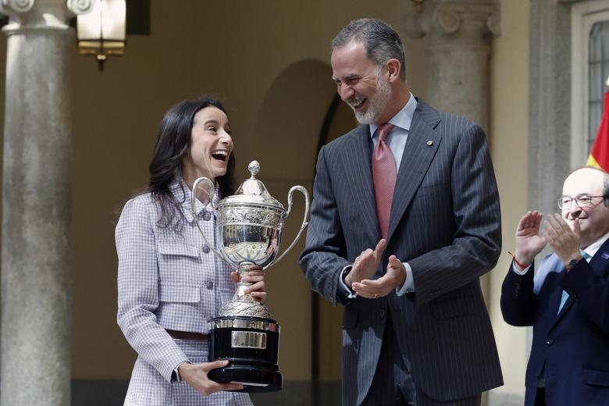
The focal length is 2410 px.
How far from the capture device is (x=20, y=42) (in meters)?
15.6

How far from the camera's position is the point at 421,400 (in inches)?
287

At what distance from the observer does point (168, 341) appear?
742 centimetres

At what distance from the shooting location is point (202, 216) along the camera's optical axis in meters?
7.95

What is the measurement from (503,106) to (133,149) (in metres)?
8.26

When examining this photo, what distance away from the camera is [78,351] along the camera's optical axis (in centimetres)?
2315

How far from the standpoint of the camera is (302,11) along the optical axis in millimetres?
20858

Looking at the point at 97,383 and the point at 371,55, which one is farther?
the point at 97,383

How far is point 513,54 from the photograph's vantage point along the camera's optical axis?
16.0 metres

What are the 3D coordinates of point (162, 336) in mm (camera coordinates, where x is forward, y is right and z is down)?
(7442, -440, 411)

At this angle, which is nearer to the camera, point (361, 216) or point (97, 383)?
point (361, 216)

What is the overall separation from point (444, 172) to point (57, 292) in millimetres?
8207

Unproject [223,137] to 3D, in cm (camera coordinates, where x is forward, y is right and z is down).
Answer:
(792, -27, -22)

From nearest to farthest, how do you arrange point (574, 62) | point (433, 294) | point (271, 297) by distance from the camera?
point (433, 294) → point (574, 62) → point (271, 297)

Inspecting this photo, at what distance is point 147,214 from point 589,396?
2134 mm

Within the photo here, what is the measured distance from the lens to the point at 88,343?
76.1ft

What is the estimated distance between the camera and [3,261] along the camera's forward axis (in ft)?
50.9

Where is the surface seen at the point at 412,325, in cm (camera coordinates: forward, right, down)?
(735, 33, 37)

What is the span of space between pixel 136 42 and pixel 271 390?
651 inches

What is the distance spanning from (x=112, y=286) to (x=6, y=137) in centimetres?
792

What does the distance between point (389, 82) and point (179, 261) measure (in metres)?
0.88

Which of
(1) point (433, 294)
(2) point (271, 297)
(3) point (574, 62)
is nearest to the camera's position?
(1) point (433, 294)

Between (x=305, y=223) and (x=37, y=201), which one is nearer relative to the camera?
(x=305, y=223)
